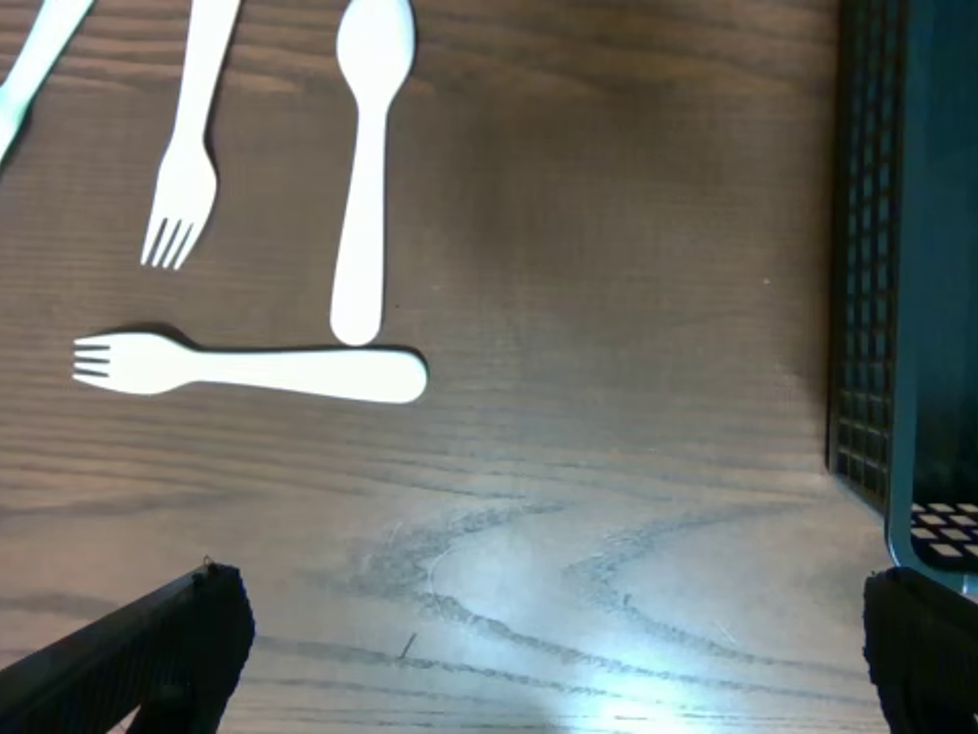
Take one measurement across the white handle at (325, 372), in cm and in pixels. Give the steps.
True size ≈ 10.4 cm
Edge pixels: (196, 364), (425, 379)
Size in the image = √((425 - 196)² + (379 - 364)²) = 229 px
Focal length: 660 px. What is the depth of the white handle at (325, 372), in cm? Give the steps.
Depth = focal length × true size / size in the image = 660 × 10.4 / 229 = 30.0 cm
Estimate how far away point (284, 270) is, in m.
0.29
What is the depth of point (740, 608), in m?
0.30
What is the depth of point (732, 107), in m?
0.29
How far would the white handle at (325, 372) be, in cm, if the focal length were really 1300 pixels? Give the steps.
Depth = focal length × true size / size in the image = 1300 × 10.4 / 229 = 59.0 cm
